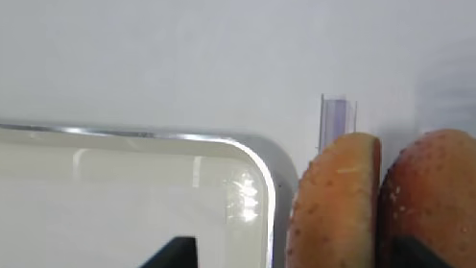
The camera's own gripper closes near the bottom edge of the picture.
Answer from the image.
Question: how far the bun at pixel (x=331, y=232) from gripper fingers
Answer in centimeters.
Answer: My estimate: 1.8 cm.

